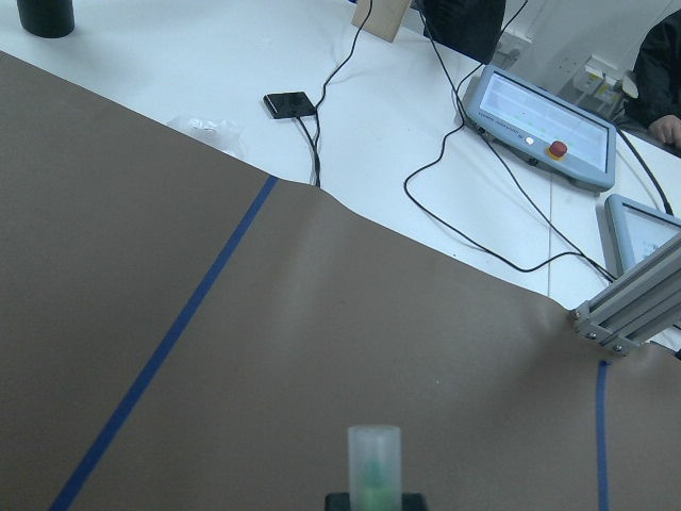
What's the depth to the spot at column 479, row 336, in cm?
about 54.8 cm

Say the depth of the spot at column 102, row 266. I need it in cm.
about 44.7 cm

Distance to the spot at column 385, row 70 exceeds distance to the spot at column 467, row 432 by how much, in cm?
about 52.8 cm

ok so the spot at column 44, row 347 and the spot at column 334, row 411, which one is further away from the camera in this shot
the spot at column 334, row 411

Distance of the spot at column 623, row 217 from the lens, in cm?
about 86.9 cm

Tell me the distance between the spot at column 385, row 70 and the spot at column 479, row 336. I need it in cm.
about 65.4 cm

